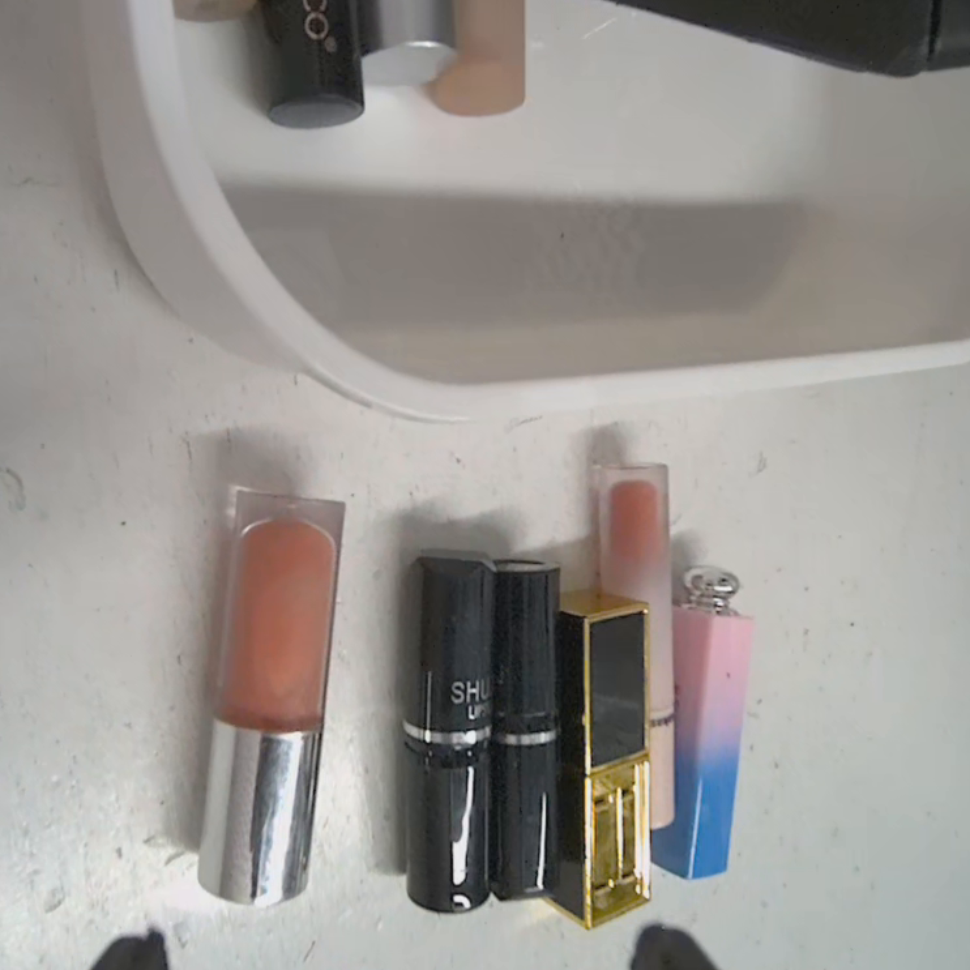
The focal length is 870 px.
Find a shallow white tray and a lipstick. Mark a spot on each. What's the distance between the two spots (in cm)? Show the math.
Shallow white tray: pixel (730, 217), depth ≈ 27.3 cm
Lipstick: pixel (286, 533), depth ≈ 18.1 cm
Gap across the image ≈ 15.6 cm
Depth gap = 27.3 - 18.1 = 9.2 cm
Straight-line distance = √(gap across the image² + depth gap²) = √(15.6² + 9.2²) = 18.1 cm
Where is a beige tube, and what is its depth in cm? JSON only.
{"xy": [478, 86], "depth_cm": 20.3}
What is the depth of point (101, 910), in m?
0.180
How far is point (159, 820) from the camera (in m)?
0.186
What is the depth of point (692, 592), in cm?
26.2
